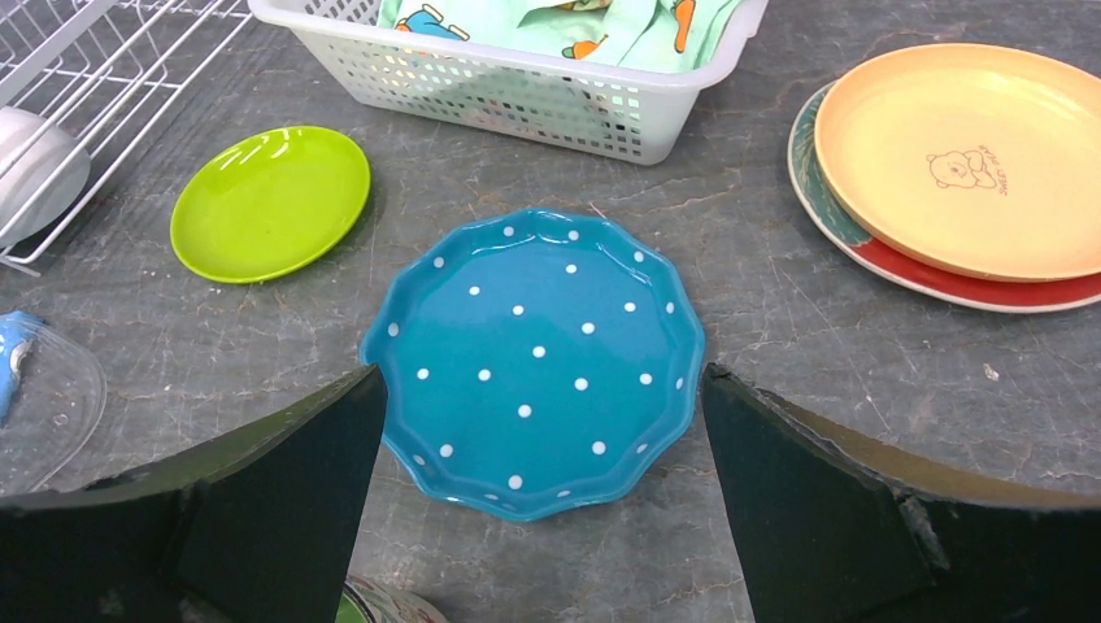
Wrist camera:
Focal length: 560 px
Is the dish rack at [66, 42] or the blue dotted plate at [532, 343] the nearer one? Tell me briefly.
The blue dotted plate, by the look of it.
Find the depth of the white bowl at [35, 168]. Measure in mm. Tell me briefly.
400 mm, roughly.
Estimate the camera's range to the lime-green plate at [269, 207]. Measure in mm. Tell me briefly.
Somewhere near 425 mm.
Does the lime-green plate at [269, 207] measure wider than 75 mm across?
Yes
